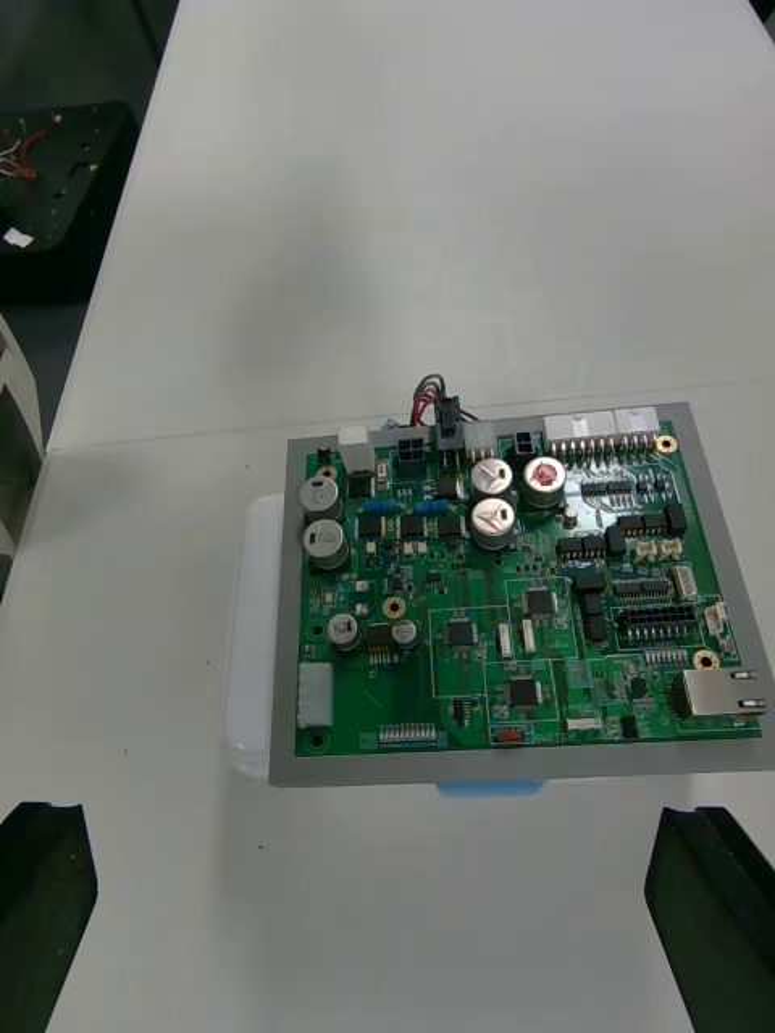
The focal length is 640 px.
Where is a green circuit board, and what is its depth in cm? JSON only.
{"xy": [528, 639], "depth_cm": 25.1}
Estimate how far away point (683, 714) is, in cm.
22.8
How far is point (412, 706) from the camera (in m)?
0.25
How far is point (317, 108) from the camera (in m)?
0.73
